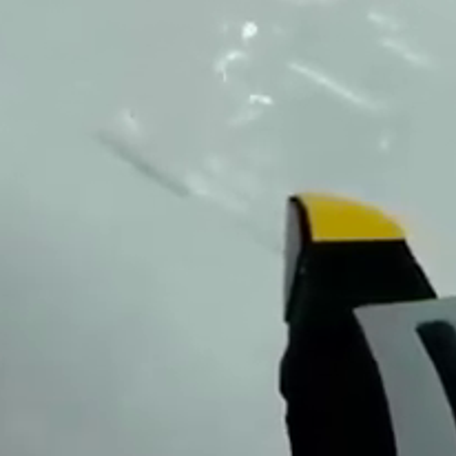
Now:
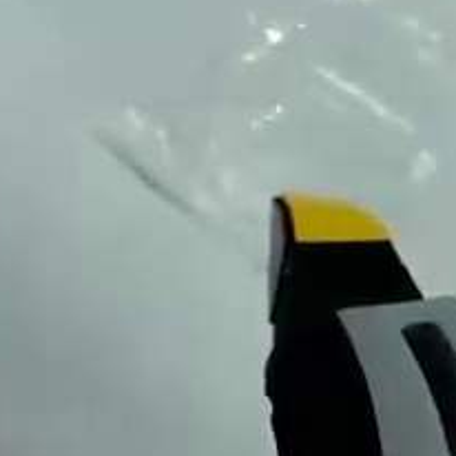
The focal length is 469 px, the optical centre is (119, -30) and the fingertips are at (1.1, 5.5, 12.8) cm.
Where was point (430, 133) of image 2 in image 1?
[408, 119]
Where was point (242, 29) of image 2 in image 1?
[223, 37]
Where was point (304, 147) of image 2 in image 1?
[289, 136]
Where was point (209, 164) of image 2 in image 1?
[207, 153]
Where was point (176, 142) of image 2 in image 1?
[169, 139]
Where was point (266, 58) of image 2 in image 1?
[244, 60]
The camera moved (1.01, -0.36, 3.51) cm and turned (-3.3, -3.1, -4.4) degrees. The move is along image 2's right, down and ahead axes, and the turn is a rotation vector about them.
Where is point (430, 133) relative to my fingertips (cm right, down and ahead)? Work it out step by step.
In image 1: (408, 119)
Lens distortion: too large to triangulate
Estimated depth ≈ 24.3 cm
Right of the camera ≈ 20.3 cm
Down from the camera ≈ 10.7 cm
Offset = (right, down, depth) - fingertips = (20.3, 10.7, 24.3) - (1.1, 5.5, 12.8) = (19.2, 5.2, 11.5) cm
Between the fingers? no
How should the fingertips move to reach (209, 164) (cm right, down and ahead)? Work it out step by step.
In image 1: (207, 153)
Lens distortion: noticeable, but triangulation still works here
With the camera's turn undone = (207, 153) rotated by (3.3, 3.1, 4.4) degrees = (218, 131)
Parallax in y = 131 - 164 = -33 px
Pixels from centre = 131 - (-30) = 161 px
Depth = (focal length · move down - pixels from centre · move ahead) / parallax = (469 · (-0.36) - 161 · 3.51) / (-33) = (-168.84 - 565.11) / (-33) = -733.95 / (-33) = 22.2 cm
Right of the camera ≈ 4.6 cm
Down from the camera ≈ 9.9 cm
Offset = (right, down, depth) - fingertips = (4.6, 9.9, 22.2) - (1.1, 5.5, 12.8) = (3.5, 4.4, 9.4) cm
Between the fingers? no
